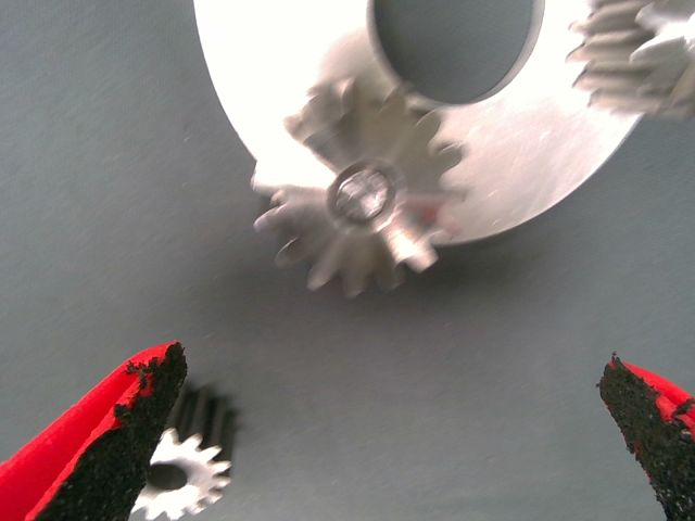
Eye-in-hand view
[INFO] the larger gear at pixel [358, 207] camera range (m): 0.106
[INFO] the surface at [148, 101] depth (from camera) (m): 0.120
[INFO] the surface at [148, 101]–the larger gear at pixel [358, 207] distance (m): 0.069
[INFO] more remote of the surface at [127, 422] and the surface at [35, 207]: surface at [35, 207]
